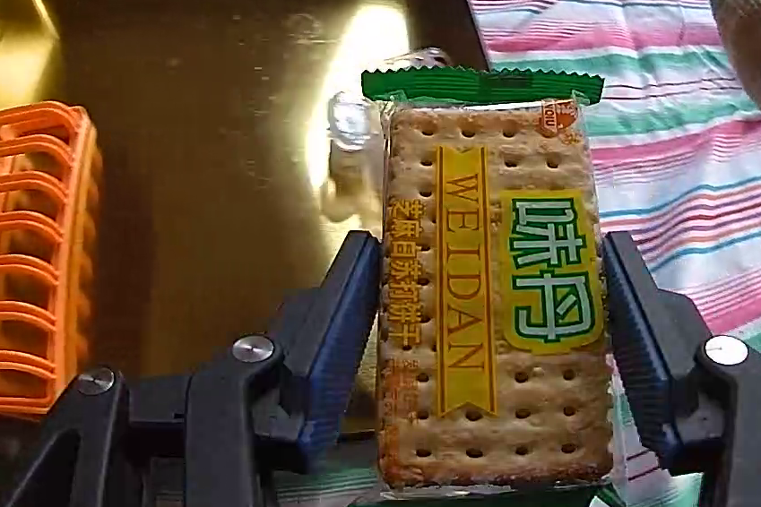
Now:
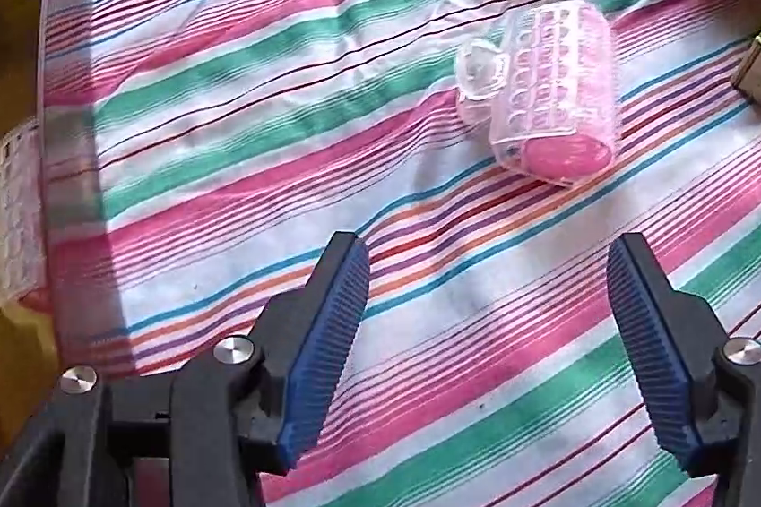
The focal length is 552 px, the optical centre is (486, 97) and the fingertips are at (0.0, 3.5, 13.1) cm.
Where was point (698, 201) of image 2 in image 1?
out of view
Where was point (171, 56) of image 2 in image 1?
[512, 47]
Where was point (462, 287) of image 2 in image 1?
[730, 254]
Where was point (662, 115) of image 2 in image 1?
out of view
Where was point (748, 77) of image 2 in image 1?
out of view
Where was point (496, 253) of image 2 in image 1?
[750, 238]
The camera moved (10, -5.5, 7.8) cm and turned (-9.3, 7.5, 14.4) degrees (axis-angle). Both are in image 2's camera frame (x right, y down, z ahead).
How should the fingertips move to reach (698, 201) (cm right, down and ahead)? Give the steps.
Match in image 1: out of view, so can't triangulate
Depth by eye ≈ 20.0 cm
Right of the camera ≈ 8.2 cm
Down from the camera ≈ 4.0 cm
Offset = (right, down, depth) − fingertips = (8.2, 4.0, 20.0) − (0.0, 3.5, 13.1) = (8.2, 0.5, 6.9) cm
Between the fingers? no
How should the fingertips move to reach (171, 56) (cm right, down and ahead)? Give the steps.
Match in image 1: (512, 47)
Lens distortion: too large to triangulate
Depth by eye ≈ 21.4 cm
Right of the camera ≈ -13.8 cm
Down from the camera ≈ -1.8 cm
Offset = (right, down, depth) − fingertips = (-13.8, -1.8, 21.4) − (0.0, 3.5, 13.1) = (-13.8, -5.3, 8.3) cm
Between the fingers? no
